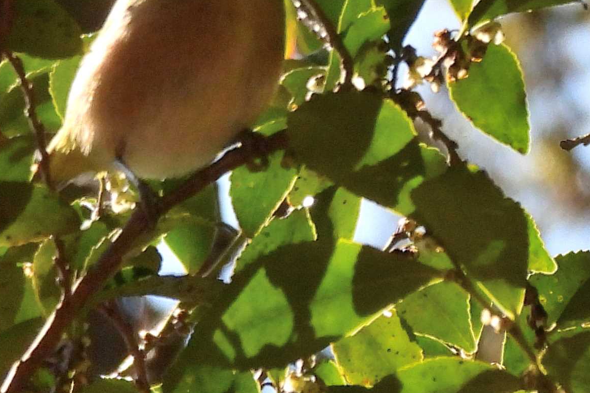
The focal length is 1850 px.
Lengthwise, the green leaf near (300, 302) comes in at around 2.1 in.
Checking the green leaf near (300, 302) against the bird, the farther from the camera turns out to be the bird.
